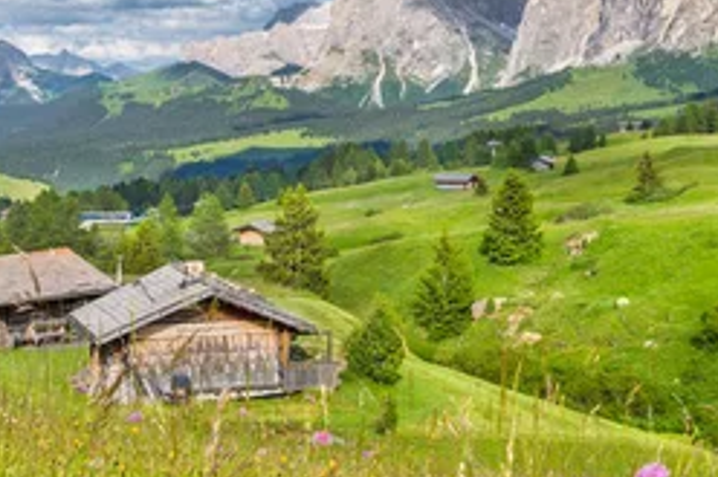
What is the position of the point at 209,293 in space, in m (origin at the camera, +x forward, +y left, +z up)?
(55.84, 8.08, -2.96)

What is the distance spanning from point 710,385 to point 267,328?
28.6 meters

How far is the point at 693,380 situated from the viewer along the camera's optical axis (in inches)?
2675

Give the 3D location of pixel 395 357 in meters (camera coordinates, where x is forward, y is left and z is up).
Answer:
(57.74, -1.99, -6.57)

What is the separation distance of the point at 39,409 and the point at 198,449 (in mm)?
1991

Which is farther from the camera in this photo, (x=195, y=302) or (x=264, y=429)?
(x=195, y=302)

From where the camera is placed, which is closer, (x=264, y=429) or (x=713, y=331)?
(x=264, y=429)

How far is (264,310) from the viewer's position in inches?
2233

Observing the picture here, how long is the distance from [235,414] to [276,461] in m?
0.84

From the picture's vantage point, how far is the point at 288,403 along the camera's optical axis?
53246 mm

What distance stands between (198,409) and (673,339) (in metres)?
69.9

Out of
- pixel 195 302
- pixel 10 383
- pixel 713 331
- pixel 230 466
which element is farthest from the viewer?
pixel 713 331

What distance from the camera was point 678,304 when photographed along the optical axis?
78.2m

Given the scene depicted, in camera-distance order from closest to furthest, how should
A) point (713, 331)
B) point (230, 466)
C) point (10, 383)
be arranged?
1. point (230, 466)
2. point (10, 383)
3. point (713, 331)

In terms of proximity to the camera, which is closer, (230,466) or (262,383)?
(230,466)

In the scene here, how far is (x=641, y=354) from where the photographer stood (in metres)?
72.6

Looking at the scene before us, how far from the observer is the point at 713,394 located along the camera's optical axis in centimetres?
6492

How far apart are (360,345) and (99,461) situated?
176 ft

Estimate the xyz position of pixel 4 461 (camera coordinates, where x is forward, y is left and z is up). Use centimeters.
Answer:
(505, 173, -108)

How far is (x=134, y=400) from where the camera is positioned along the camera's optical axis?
705cm

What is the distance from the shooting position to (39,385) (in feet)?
30.1

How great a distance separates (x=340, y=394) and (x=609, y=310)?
30.4 meters

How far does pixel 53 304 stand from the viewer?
2718 inches
